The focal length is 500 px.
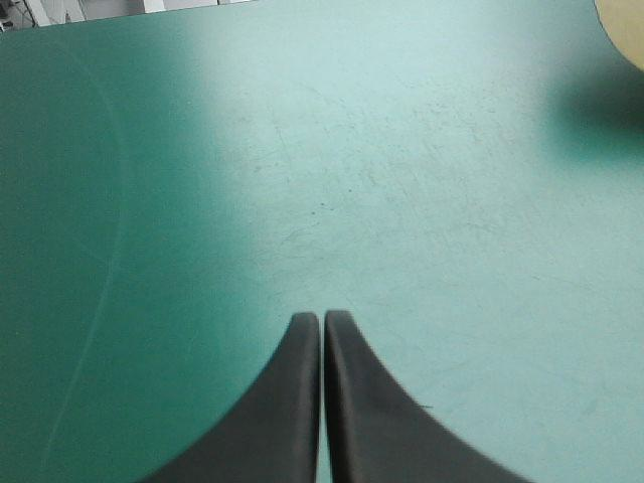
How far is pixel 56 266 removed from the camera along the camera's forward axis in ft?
1.31

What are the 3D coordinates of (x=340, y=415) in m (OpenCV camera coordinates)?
(0.004, 0.031, 0.079)

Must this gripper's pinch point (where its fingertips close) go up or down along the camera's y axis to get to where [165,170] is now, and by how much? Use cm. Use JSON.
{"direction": "up", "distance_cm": 7.6}

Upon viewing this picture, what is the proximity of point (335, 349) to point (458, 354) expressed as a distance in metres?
0.27

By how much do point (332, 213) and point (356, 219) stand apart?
0.02 meters

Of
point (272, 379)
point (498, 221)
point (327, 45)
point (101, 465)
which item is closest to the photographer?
point (272, 379)

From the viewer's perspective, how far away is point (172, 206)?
443 mm

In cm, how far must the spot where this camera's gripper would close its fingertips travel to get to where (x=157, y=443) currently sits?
23.2

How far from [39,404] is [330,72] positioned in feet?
1.46

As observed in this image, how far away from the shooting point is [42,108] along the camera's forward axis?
0.56m

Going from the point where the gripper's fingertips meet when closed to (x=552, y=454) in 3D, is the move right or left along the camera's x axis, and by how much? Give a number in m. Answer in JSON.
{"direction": "right", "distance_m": 0.134}

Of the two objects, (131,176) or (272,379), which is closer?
(272,379)

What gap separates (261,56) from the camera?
626mm

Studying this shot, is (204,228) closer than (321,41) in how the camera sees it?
Yes

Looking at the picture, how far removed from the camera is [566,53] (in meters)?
0.60

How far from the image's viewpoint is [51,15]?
6.097ft

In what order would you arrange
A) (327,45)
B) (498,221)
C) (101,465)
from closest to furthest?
(101,465) → (498,221) → (327,45)

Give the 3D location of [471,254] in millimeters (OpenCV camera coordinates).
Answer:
(121, 30, 395)

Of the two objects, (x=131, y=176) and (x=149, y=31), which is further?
(x=149, y=31)

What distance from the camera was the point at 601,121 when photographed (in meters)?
0.51

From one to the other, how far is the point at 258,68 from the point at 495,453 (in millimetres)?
480

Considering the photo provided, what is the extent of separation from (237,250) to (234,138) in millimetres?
152

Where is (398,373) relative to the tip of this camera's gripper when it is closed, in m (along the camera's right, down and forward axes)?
(0.052, 0.072, 0.208)

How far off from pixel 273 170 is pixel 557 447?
313 millimetres

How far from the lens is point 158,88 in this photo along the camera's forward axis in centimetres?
58.2

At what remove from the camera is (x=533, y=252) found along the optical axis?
1.292 ft

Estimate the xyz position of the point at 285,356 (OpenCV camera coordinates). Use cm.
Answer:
(-0.6, 2.6, 9.3)
